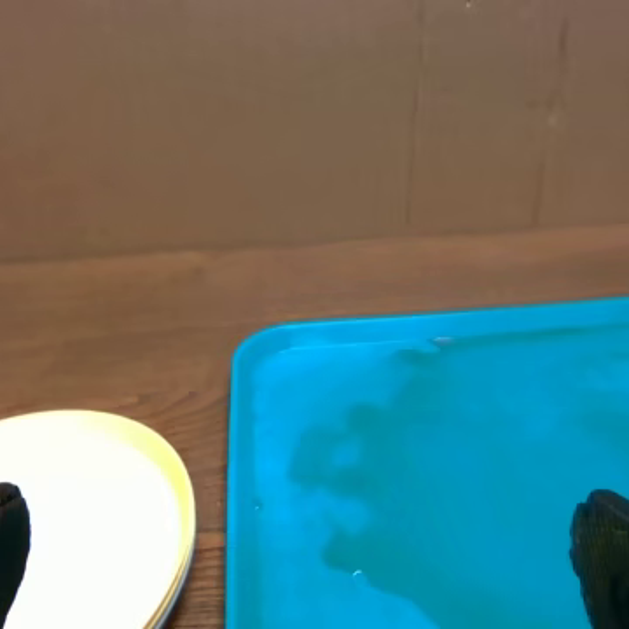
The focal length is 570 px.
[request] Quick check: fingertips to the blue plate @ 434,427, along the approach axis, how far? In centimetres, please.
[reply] Moving straight along its axis, the tool tip reaches the level of the blue plate @ 434,427 after 21.7 centimetres.
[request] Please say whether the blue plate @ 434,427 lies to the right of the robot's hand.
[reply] Yes.
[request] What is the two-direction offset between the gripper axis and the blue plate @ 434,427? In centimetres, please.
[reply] Aligning the claw with the blue plate @ 434,427 in gripper coordinates takes 8.2 centimetres right and 14.6 centimetres down.
